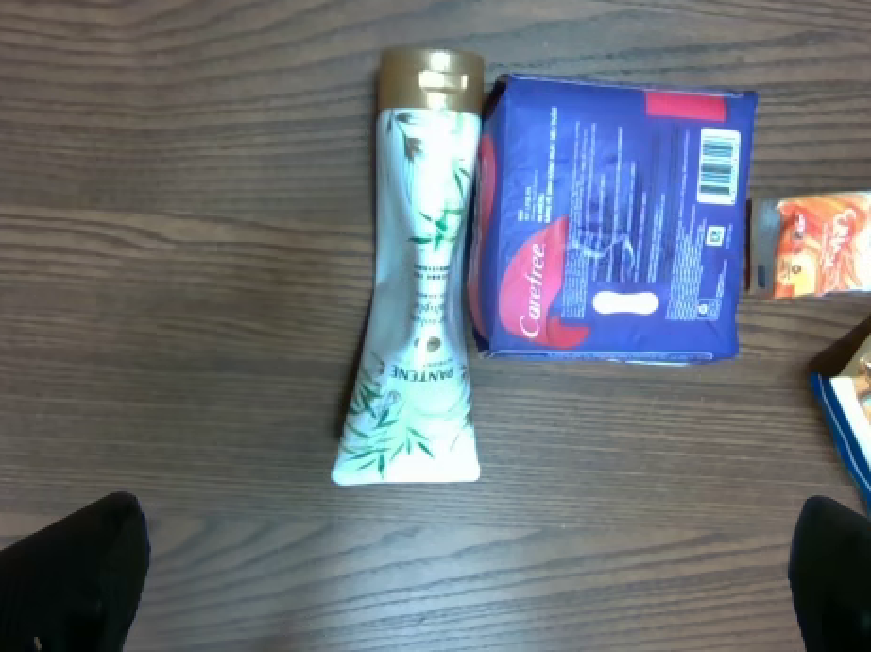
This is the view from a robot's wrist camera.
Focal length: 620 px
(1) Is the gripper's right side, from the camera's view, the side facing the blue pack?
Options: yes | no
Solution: yes
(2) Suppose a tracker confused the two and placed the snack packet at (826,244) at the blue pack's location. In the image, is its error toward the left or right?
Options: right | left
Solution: left
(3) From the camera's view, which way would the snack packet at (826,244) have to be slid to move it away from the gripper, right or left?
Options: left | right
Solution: right
